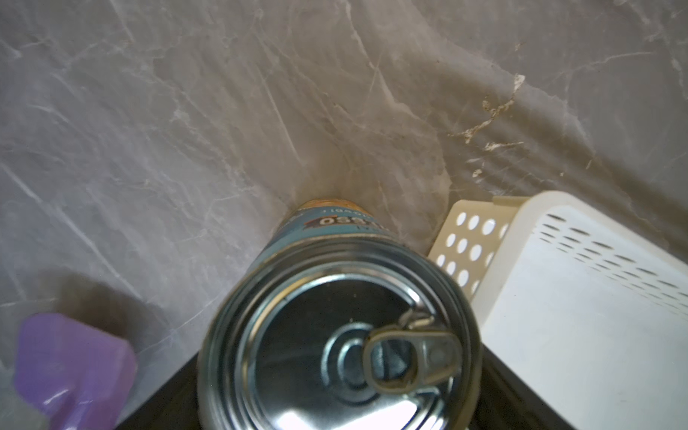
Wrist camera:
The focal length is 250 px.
Which is the more faraway one, pixel column 616, row 137 or pixel column 429, row 362?
Answer:
pixel column 616, row 137
Which is the more faraway one, pixel column 191, row 394 or pixel column 185, row 252?
Answer:
pixel column 185, row 252
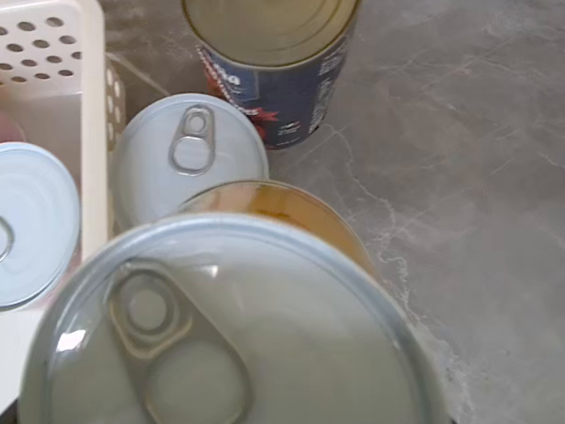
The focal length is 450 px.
Which is the more faraway one, pixel column 266, row 77 or pixel column 77, row 372?
Answer:
pixel column 266, row 77
Which is the more faraway one, pixel column 294, row 409 or pixel column 543, row 252?
Answer:
pixel column 543, row 252
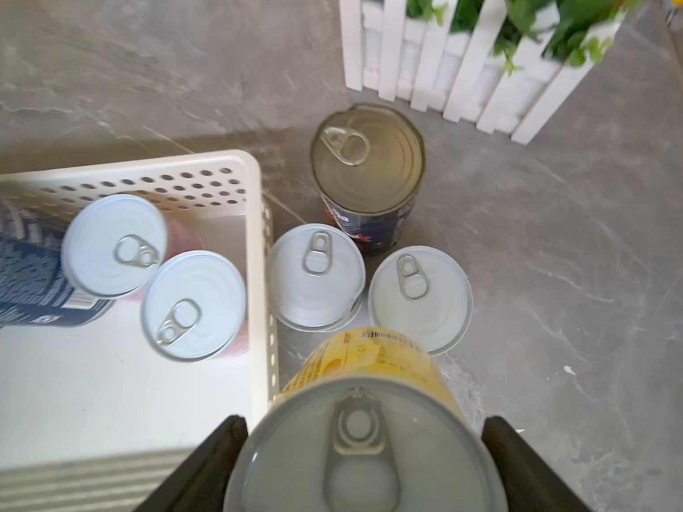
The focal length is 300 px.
Which is the more faraway one, pixel column 234, row 295 or pixel column 608, row 316?
Answer:
pixel column 608, row 316
Which is the more faraway one, pixel column 179, row 106 or pixel column 83, row 250?
Answer:
pixel column 179, row 106
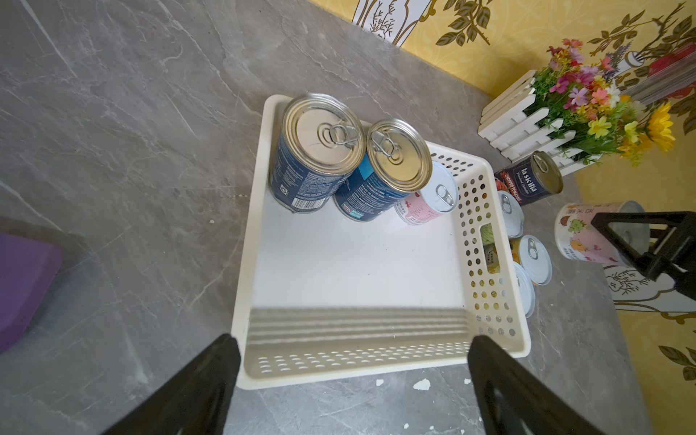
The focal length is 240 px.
Which is the more faraway one, pixel column 573, row 198 or pixel column 497, row 394?
Answer:
pixel column 573, row 198
Which is the more faraway one, pixel column 117, row 301 or pixel column 509, row 396?
Answer:
pixel column 117, row 301
